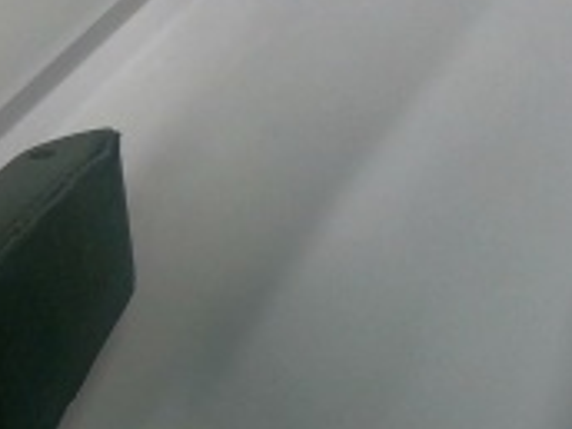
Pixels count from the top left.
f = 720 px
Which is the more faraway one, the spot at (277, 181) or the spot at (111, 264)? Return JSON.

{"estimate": "spot at (277, 181)"}

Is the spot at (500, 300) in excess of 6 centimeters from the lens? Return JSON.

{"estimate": true}

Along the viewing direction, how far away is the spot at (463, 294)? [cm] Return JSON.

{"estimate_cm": 11.1}

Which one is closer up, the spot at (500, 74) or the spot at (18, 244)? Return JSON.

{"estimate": "spot at (18, 244)"}

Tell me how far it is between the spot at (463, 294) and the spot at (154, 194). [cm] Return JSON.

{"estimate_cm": 5.5}

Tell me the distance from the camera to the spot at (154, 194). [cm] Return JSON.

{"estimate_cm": 12.7}

